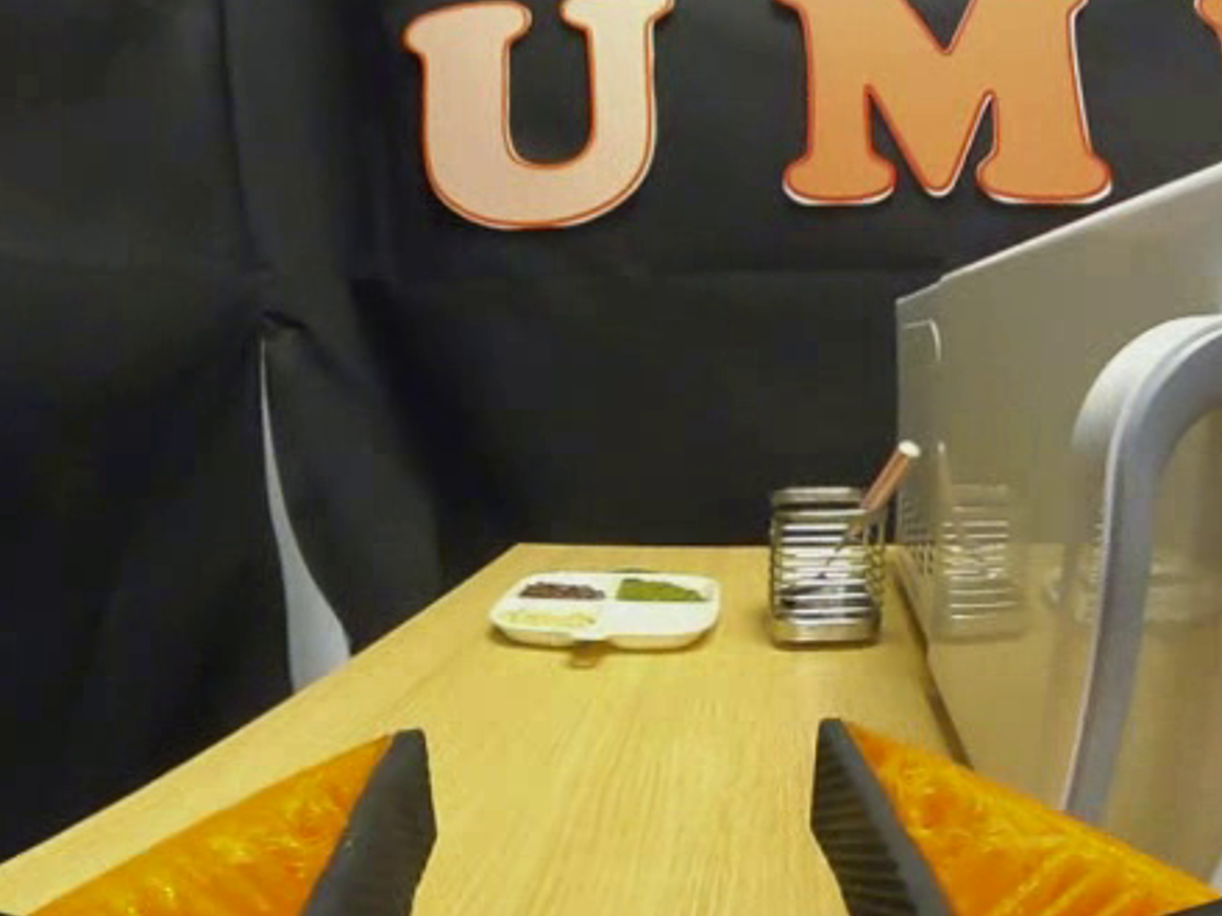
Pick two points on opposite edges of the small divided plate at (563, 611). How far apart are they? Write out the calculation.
Actual size ≈ 16.1 cm
Edge pixels: (497, 604), (719, 611)
Size in pixels = sqrt((719 - 497)^2 + (611 - 604)^2) = 222 px
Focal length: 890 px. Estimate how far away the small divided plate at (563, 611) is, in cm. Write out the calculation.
Distance from the camera = focal length * actual size / size in pixels = 890 * 16.1 / 222 = 64.5 cm
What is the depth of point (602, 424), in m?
0.986
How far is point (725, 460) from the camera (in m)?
0.966
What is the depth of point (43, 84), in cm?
72.0
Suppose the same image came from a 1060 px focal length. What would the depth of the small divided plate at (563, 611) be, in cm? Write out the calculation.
Distance from the camera = focal length * actual size / size in pixels = 1060 * 16.1 / 222 = 76.9 cm
